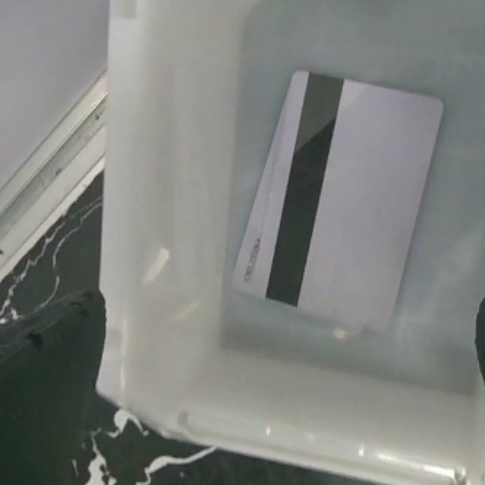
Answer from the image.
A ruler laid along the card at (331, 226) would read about three inches.
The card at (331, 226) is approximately two inches in width.
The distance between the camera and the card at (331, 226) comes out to nine inches.
